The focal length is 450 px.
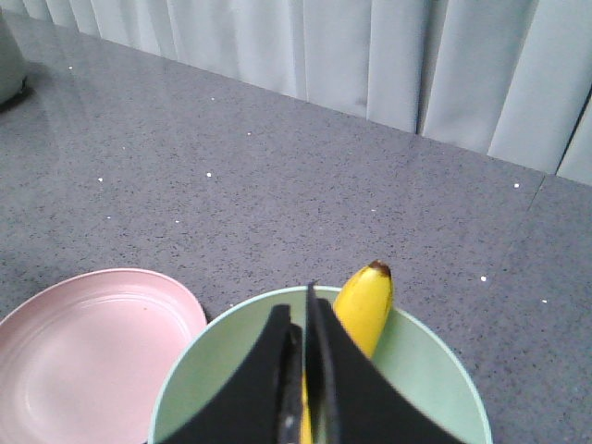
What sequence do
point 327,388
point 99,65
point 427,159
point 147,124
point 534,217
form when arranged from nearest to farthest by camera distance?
point 327,388
point 534,217
point 427,159
point 147,124
point 99,65

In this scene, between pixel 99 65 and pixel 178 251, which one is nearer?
pixel 178 251

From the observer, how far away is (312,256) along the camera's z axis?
513 millimetres

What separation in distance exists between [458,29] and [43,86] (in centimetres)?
73.5

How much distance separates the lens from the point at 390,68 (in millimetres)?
663

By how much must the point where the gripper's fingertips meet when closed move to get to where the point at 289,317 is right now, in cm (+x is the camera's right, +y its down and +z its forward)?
(-0.4, -0.8, -1.5)

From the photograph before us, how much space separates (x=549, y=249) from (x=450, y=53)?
0.912 ft

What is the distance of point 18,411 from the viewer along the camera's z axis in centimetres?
37.4

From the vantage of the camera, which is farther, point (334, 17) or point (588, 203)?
point (334, 17)

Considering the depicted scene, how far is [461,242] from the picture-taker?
52.6 cm

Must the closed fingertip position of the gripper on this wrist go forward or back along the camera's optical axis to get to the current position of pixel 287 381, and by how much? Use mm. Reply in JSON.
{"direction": "back", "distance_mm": 37}

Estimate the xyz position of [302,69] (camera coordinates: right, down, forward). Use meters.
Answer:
(0.015, -0.236, 0.763)

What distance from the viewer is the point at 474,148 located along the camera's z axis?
2.208 feet

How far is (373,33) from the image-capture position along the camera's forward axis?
0.643 metres

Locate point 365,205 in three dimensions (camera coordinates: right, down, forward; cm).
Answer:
(9.3, -0.7, 58.0)

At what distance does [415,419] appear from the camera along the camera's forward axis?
0.215 feet

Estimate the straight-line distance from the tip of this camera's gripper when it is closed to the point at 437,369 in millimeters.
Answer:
230

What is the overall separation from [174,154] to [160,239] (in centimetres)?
18.4

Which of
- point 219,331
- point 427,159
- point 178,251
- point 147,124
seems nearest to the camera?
point 219,331

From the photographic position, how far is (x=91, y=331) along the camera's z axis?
435 mm

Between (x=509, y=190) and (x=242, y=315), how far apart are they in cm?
42.6

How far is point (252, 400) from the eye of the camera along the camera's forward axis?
72 mm

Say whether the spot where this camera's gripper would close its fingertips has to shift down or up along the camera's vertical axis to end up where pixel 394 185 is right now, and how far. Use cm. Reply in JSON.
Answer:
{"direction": "up", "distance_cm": 6.7}

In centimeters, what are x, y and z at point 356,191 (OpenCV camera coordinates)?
(8.4, -2.6, 60.2)

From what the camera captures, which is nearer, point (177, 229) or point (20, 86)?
point (177, 229)

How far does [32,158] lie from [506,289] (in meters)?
0.656

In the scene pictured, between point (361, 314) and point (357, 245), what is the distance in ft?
0.725
